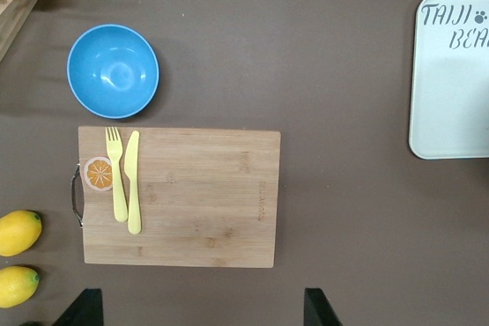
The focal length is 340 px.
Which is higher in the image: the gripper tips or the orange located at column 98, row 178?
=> the orange located at column 98, row 178
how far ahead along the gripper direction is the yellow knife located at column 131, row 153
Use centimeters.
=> 39.5 cm
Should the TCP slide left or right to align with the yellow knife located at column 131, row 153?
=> left
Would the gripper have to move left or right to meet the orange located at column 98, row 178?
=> left
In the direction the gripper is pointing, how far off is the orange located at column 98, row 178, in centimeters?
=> 39.7 cm
